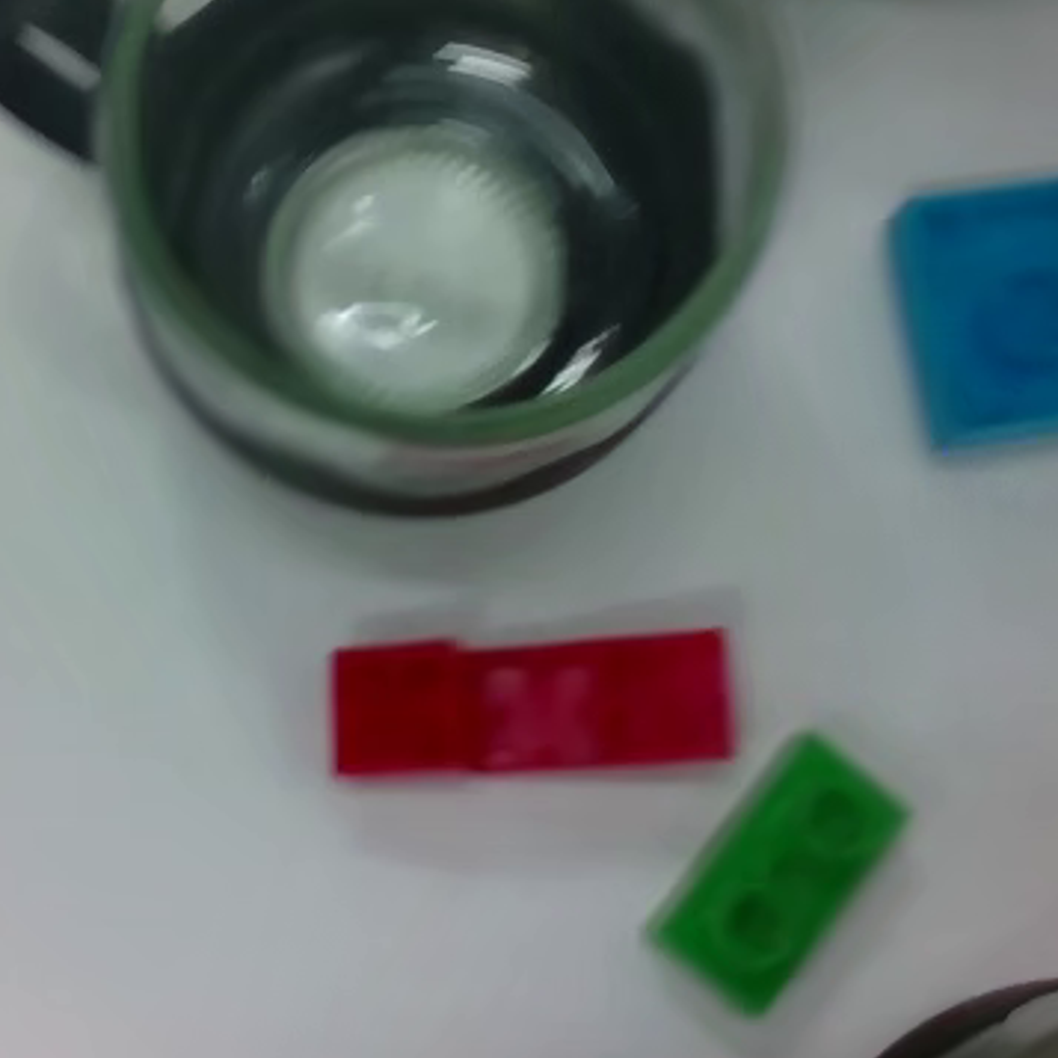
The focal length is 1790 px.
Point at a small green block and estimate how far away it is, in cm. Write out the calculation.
Pixel: (813, 828)
Endpoints: (702, 974), (859, 770)
Apparent size = sqrt((859 - 702)^2 + (974 - 770)^2) = 257 px
True size: about 3.2 cm
Depth = focal length * true size / apparent size = 1790 * 3.2 / 257 = 22.3 cm
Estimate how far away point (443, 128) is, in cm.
24.1
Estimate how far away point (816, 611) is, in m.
0.235
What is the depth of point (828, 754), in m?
0.226
